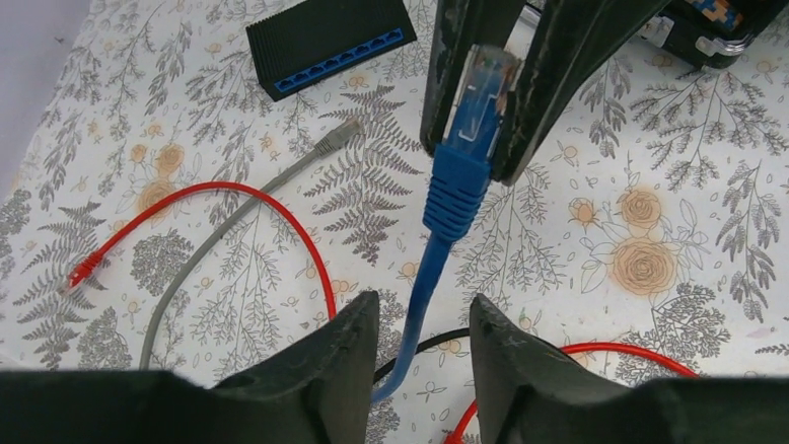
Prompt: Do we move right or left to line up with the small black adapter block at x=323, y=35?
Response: The small black adapter block at x=323, y=35? left.

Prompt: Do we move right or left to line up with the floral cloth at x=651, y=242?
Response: The floral cloth at x=651, y=242? right.

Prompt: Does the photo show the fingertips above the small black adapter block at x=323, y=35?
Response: No.

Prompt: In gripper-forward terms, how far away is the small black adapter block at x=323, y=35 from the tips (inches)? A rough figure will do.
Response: The small black adapter block at x=323, y=35 is 12 in ahead.

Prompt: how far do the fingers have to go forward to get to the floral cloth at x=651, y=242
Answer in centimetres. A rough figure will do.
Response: It's 11 cm.

